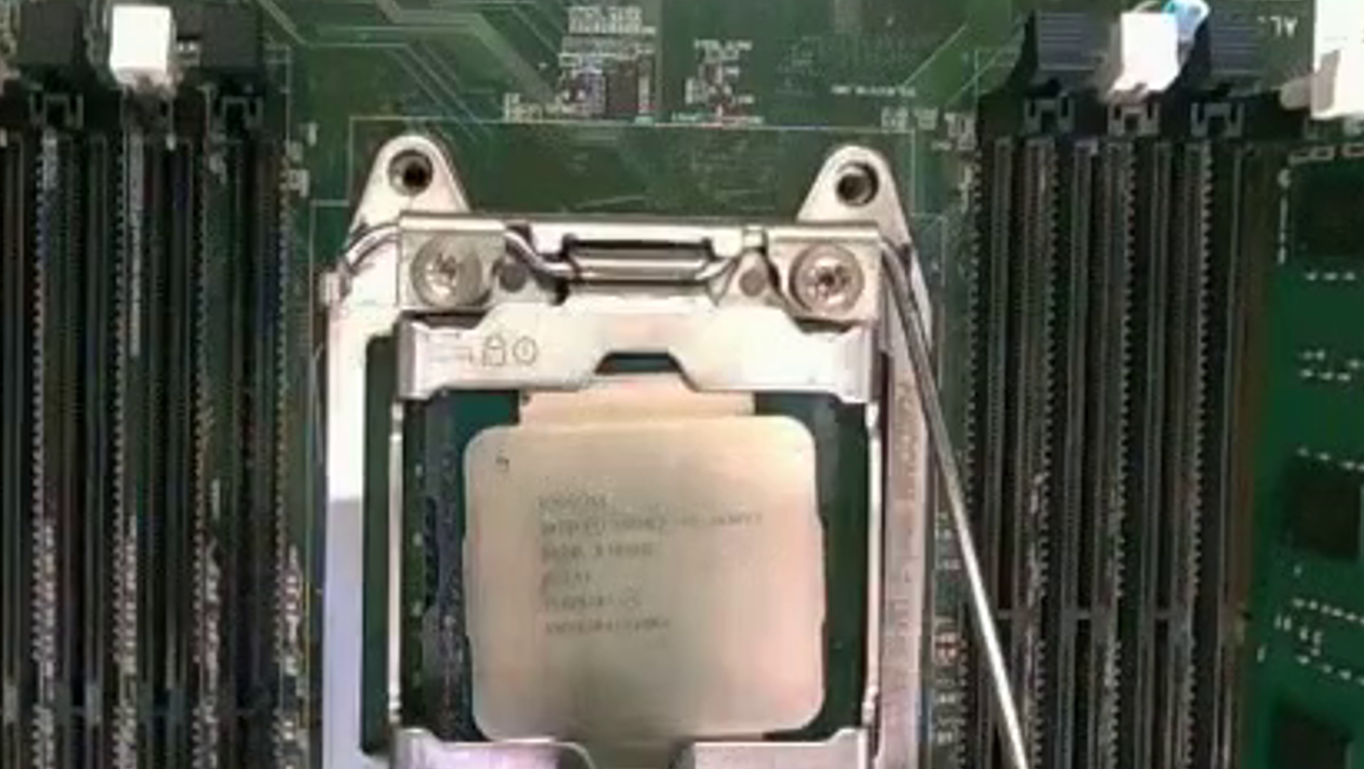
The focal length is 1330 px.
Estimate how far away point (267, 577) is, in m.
0.165
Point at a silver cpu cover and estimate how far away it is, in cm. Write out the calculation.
Pixel: (647, 574)
Edge pixels: (324, 542), (923, 542)
Size in the image = 923 - 324 = 599 px
Actual size ≈ 7.5 cm
Distance = focal length × actual size / size in the image = 1330 × 7.5 / 599 = 16.7 cm
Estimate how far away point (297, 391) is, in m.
0.164
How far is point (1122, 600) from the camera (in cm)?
16.8
